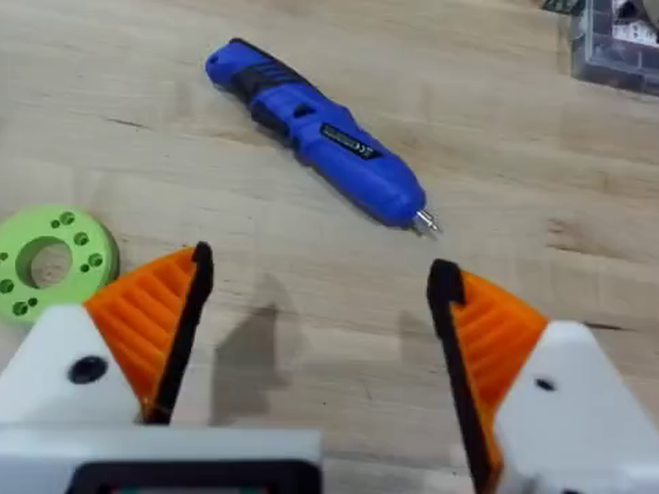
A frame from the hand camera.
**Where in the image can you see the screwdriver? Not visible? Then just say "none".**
(x=320, y=131)

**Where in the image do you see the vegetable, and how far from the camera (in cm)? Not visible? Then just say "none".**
none

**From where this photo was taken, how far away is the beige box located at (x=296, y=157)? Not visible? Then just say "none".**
none

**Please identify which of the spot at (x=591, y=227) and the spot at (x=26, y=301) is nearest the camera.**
the spot at (x=26, y=301)

